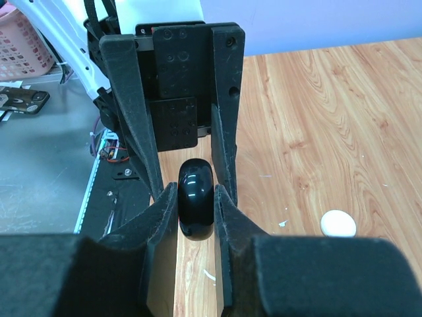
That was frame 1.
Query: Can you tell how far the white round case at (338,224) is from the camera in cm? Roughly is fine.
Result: 38 cm.
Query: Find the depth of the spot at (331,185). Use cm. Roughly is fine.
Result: 44 cm.
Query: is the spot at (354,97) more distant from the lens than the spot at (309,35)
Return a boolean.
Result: False
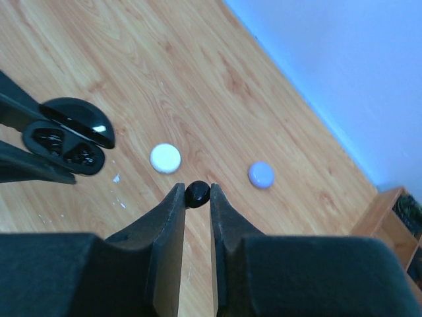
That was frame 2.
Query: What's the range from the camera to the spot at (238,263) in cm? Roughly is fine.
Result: 4 cm.
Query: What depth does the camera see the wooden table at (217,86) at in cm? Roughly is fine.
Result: 54 cm.
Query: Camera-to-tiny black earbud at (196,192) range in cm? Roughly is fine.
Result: 14 cm.
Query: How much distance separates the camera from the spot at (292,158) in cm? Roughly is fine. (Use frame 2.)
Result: 54 cm.
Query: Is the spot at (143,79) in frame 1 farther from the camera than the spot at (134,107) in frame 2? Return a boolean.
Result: False
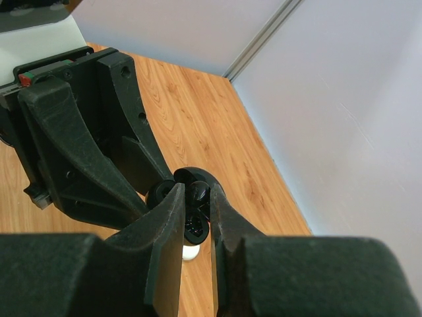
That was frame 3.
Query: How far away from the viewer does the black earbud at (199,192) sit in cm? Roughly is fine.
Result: 15 cm.
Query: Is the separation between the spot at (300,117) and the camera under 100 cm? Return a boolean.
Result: True
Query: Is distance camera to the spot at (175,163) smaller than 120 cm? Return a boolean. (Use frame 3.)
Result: True
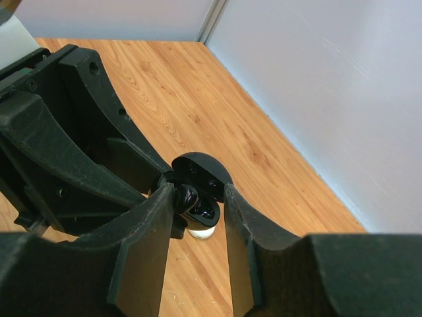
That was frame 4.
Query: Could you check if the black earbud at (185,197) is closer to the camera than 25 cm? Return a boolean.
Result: True
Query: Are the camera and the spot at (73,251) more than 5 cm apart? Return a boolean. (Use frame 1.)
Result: False
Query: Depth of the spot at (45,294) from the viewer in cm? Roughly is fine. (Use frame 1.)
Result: 3 cm.
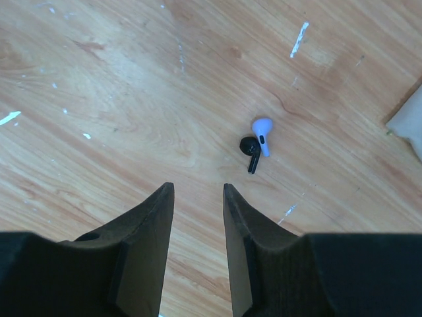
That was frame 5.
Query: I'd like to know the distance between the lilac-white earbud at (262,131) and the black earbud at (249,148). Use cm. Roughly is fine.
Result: 2 cm.
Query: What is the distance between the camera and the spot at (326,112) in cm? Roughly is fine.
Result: 21 cm.
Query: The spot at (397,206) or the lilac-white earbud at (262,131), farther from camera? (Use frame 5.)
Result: The spot at (397,206).
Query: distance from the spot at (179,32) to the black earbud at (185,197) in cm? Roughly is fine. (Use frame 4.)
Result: 75 cm.
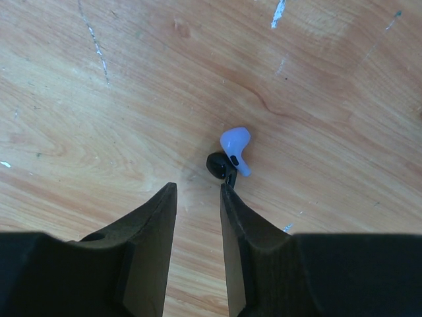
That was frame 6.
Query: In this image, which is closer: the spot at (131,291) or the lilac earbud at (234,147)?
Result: The spot at (131,291).
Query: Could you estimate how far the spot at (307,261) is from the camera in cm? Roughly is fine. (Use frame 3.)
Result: 3 cm.
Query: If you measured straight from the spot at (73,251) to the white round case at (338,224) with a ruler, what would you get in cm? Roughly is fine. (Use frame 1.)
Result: 42 cm.
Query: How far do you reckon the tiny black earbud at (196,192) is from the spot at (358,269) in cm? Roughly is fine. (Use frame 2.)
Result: 11 cm.
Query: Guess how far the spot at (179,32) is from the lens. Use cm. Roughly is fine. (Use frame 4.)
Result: 78 cm.
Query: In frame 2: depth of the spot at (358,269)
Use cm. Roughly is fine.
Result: 3 cm.
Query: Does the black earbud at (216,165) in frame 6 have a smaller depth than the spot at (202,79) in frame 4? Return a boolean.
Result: True
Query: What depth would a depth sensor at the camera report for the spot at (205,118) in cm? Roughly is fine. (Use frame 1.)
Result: 21 cm.
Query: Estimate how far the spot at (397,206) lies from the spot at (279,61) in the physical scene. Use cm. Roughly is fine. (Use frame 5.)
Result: 17 cm.
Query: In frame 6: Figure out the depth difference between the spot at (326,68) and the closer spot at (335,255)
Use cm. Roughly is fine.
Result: 9 cm.
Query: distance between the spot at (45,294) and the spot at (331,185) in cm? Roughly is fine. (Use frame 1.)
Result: 48 cm.
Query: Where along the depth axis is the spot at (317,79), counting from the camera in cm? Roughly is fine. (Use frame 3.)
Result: 70 cm.
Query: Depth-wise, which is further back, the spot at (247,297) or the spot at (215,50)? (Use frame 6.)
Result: The spot at (215,50).
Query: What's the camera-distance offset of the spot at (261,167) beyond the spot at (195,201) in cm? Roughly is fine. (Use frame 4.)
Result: 44 cm.
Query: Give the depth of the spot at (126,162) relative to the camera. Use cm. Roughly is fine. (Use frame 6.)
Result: 16 cm.
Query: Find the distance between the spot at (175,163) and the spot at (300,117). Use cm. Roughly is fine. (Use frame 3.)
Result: 41 cm.
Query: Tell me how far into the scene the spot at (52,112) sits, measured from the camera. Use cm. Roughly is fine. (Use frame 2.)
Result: 15 cm.
